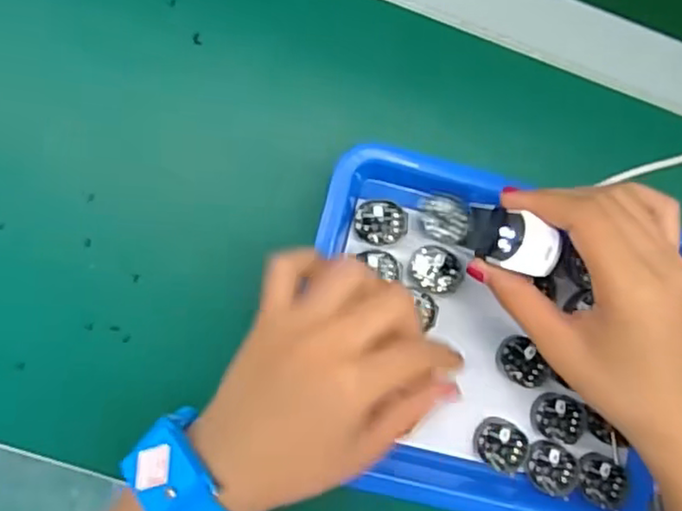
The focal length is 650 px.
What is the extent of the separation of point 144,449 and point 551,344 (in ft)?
0.586

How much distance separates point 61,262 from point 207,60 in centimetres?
13.4

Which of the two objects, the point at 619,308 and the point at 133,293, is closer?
the point at 619,308

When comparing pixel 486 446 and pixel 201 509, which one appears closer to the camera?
pixel 201 509

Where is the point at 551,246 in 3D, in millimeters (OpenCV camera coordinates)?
(94, -4, 283)

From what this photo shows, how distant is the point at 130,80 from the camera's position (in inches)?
13.99

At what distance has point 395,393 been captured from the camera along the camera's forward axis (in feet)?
0.963

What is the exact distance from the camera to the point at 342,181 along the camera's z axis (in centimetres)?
33.7

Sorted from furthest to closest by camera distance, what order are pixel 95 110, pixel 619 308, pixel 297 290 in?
pixel 95 110 → pixel 297 290 → pixel 619 308

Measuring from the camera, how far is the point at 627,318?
25.8 cm

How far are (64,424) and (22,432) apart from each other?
0.021 metres

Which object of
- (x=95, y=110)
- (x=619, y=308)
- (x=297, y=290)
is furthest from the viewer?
(x=95, y=110)

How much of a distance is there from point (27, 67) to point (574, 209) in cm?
28.9

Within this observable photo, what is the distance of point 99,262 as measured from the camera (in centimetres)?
35.6

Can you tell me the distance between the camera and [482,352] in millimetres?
365

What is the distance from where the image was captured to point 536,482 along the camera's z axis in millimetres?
355

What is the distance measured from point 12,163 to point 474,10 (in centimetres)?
26.8

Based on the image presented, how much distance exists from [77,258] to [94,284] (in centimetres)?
1.7

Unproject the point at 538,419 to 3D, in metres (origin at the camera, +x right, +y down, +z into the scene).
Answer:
(0.110, 0.091, 0.358)

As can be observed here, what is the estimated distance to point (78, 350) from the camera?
356mm

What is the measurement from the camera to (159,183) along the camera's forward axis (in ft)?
1.184

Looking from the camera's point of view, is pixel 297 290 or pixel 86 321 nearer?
pixel 297 290

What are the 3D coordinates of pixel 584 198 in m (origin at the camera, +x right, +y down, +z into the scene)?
(0.104, -0.024, 0.269)
